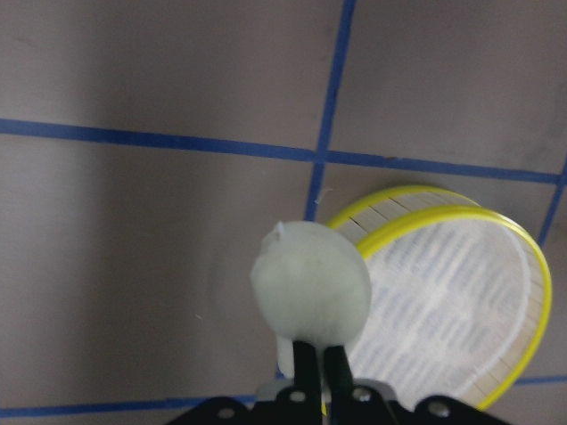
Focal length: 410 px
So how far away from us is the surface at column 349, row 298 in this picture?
16.1 cm

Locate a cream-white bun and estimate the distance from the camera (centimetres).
column 310, row 293, 15.7 cm

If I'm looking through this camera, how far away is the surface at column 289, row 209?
33.8 cm

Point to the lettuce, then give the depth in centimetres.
not in frame

